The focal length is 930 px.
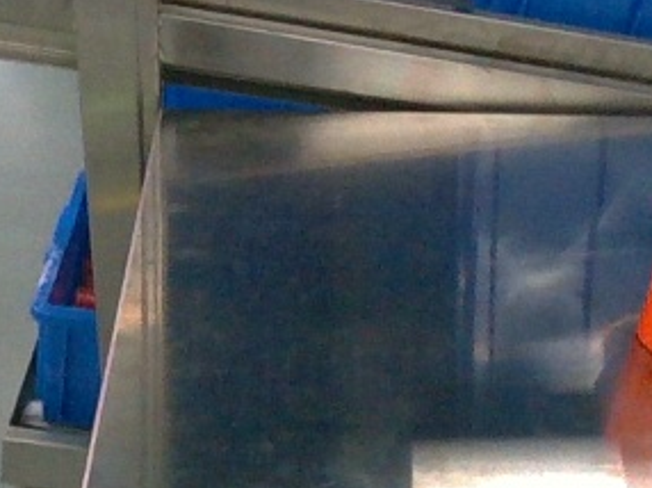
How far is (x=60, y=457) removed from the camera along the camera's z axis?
1014 millimetres

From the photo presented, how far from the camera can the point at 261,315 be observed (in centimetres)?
49.2

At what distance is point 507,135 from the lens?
735mm

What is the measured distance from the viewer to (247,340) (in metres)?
0.469

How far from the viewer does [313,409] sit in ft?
1.400

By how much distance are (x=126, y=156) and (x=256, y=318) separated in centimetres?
32.4

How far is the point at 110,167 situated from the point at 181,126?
0.092 metres

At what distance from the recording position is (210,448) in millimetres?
397

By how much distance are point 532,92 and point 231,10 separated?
0.850 feet

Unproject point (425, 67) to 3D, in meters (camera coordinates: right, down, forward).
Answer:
(0.079, -0.145, 0.768)

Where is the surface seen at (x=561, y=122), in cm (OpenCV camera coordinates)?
(18.7, -9.8, 76.6)

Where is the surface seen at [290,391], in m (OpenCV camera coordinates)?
(-0.018, 0.070, 0.437)

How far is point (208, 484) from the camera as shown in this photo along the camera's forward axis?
378mm

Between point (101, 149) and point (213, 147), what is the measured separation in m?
0.123

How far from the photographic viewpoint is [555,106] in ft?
2.615

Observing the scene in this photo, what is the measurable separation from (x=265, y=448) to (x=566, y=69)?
532mm

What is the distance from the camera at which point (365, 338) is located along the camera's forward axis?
18.87 inches

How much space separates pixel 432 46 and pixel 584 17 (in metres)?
0.150
